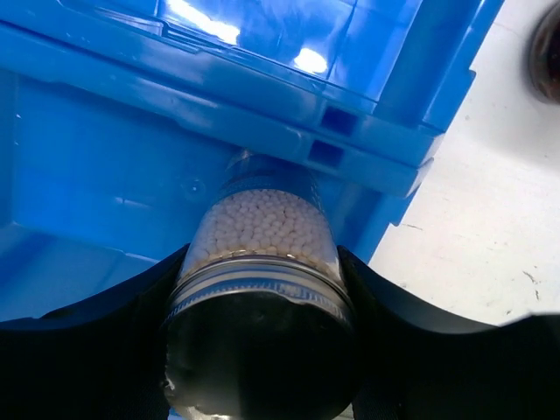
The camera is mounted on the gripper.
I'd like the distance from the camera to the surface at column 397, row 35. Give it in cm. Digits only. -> 19.4
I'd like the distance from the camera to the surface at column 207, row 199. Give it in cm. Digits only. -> 23.1
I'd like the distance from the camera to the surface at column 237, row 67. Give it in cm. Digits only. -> 9.8
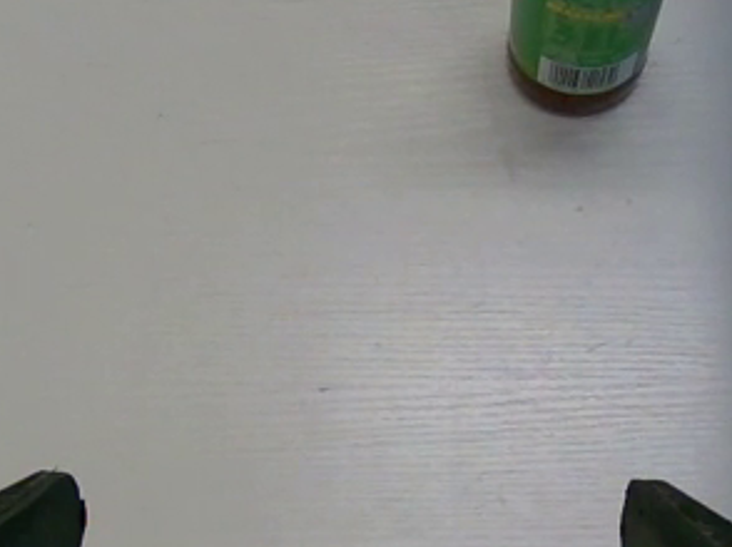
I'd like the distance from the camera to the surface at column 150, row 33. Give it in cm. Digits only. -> 41.8
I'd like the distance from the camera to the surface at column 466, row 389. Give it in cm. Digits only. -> 34.9
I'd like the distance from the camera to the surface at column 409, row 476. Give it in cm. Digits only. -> 33.9
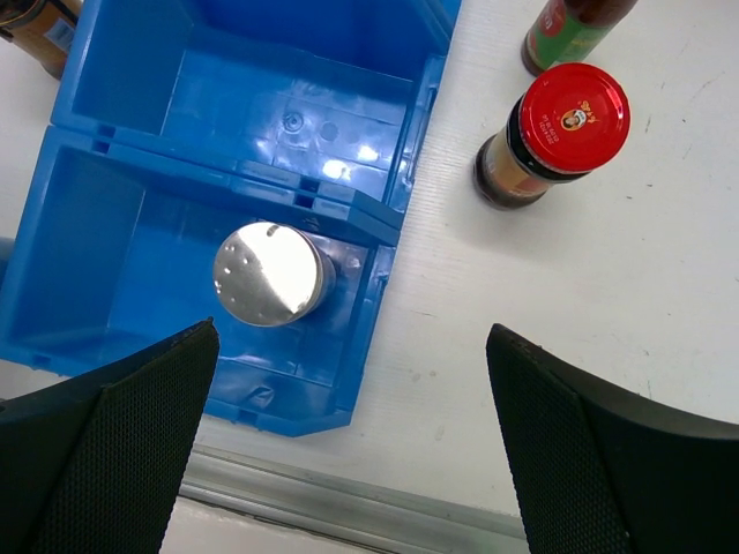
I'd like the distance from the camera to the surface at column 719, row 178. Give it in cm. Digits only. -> 40.4
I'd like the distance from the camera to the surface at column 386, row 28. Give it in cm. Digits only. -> 32.9
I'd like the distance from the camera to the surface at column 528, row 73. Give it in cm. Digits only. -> 40.4
